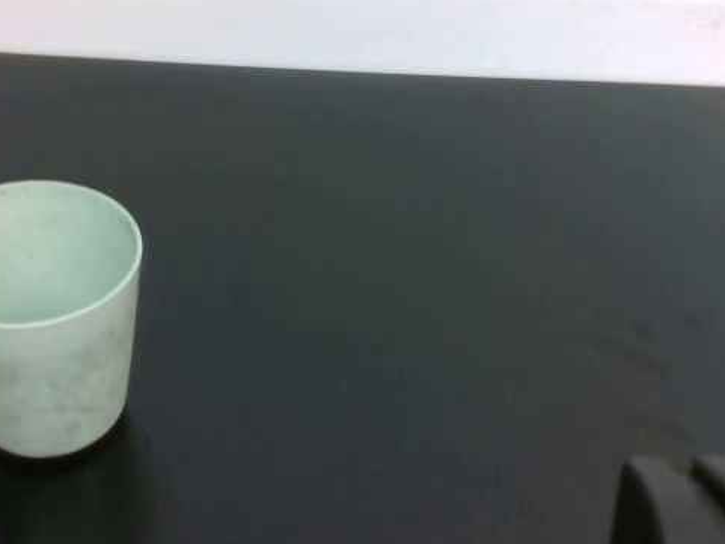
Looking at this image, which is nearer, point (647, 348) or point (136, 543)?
point (136, 543)

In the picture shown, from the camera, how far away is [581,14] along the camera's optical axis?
64.9 cm

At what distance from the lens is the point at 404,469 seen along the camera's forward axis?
38.1cm

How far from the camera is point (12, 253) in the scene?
0.363 meters

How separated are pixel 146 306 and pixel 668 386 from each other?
0.249m

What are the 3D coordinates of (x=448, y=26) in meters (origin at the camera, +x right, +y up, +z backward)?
(0.059, 0.171, -0.640)

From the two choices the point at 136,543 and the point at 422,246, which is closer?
the point at 136,543

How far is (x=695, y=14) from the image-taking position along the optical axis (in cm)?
66.0

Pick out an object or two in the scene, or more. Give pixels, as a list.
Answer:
- green cup (30, 312)

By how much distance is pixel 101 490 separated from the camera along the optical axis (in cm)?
35.3

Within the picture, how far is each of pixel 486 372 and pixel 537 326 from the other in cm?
4.6

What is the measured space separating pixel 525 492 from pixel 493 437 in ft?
0.093

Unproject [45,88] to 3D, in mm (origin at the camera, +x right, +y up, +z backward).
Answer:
(-198, 115, -561)

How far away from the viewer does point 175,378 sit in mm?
400

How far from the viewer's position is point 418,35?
642 millimetres

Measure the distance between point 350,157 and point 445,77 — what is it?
0.134 meters

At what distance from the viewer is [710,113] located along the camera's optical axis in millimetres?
649
